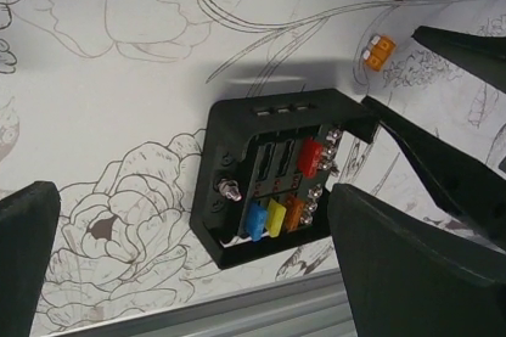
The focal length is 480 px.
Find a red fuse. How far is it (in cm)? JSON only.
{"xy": [310, 153], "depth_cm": 24.2}
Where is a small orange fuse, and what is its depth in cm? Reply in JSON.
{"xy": [381, 46], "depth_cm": 27.2}
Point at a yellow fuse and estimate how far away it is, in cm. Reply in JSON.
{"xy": [275, 208], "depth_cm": 25.3}
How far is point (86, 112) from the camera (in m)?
0.204
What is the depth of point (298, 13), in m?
0.233
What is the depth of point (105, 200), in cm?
23.3
